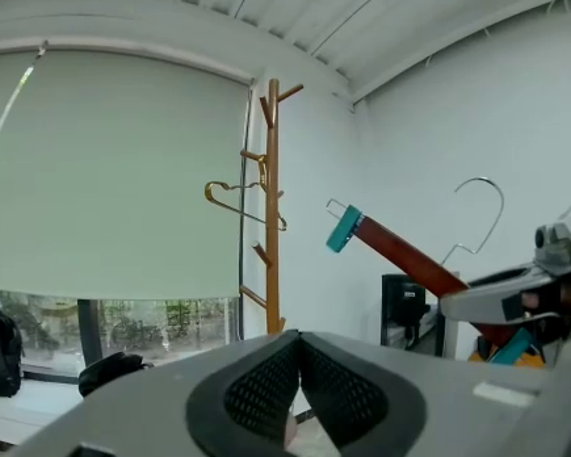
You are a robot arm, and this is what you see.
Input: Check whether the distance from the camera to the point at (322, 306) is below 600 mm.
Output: No.
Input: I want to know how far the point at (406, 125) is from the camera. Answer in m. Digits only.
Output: 1.404
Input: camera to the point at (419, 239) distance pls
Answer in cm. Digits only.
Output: 127.7
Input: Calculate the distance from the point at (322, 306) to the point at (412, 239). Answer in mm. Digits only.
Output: 830
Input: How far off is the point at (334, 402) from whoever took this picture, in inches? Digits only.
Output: 2.7
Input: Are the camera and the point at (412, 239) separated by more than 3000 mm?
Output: No.
